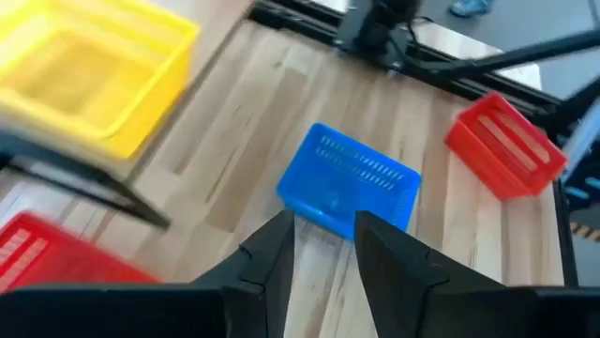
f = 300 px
To be placed on the yellow basket at [97, 53], does the blue basket at [342, 179] have to go down or up in the frame?
up
in this photo, which way does the yellow basket at [97, 53] have to slide to end up at the blue basket at [342, 179]: right or left?
right
When the yellow basket at [97, 53] is the comparison point, does the blue basket at [342, 179] sit closer to the camera or farther from it?
farther
